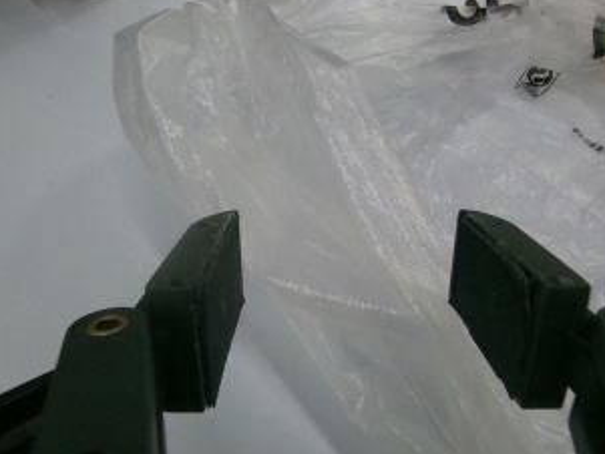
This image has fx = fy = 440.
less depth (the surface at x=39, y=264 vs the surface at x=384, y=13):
surface at x=39, y=264
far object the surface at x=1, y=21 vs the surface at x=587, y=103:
surface at x=1, y=21
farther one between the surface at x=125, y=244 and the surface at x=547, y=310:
surface at x=125, y=244
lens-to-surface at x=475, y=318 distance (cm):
8.9
